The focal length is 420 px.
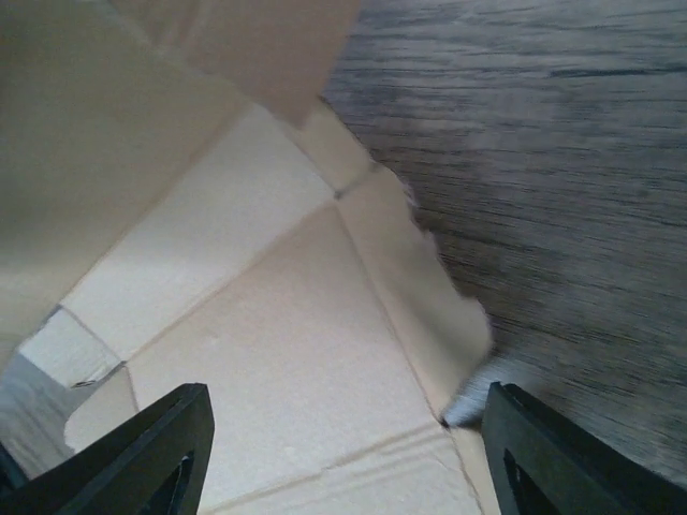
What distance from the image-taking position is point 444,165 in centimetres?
14.3

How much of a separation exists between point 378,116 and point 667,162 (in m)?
0.092

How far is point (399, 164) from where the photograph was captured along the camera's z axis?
0.153 metres

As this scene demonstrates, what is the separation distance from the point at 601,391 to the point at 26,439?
0.397 m

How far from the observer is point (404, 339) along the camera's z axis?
0.491 feet

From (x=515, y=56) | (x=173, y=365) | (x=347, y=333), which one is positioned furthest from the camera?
(x=173, y=365)

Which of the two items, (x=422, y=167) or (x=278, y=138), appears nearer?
(x=422, y=167)

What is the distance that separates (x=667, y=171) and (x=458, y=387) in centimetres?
8.6

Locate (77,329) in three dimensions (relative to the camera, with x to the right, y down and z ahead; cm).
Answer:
(-16.3, 4.5, 25.7)

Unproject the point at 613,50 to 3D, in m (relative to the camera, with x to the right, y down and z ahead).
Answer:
(0.077, -0.058, 0.117)

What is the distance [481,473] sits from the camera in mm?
133

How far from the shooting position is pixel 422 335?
14.6cm

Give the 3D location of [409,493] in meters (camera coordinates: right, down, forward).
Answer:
(0.024, 0.083, 0.146)

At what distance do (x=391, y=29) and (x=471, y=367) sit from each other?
4.96 inches

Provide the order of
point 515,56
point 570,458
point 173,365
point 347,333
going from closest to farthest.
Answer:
point 570,458
point 515,56
point 347,333
point 173,365

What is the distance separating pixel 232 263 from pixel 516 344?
0.426ft

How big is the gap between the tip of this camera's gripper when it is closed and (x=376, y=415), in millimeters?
66

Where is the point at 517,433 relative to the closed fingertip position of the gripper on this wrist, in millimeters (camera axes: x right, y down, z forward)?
(31, -1, -18)

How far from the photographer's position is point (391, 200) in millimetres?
155

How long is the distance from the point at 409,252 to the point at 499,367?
4.8 centimetres

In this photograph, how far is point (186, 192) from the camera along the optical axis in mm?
204

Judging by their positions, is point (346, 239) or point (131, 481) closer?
point (131, 481)

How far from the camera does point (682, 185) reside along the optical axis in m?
0.107

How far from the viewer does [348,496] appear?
6.31 inches

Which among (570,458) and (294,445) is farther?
(294,445)

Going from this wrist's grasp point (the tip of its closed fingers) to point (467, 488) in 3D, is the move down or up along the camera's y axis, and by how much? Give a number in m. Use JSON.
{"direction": "down", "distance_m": 0.041}

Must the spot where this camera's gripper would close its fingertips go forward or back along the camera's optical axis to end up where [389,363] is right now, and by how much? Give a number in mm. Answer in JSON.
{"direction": "forward", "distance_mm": 57}
